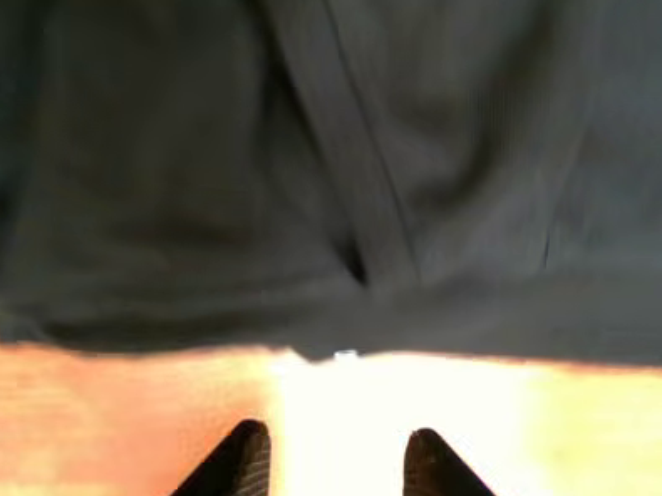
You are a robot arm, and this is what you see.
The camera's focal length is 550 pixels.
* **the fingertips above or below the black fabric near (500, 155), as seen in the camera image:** Below.
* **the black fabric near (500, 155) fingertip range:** 13.8 centimetres.
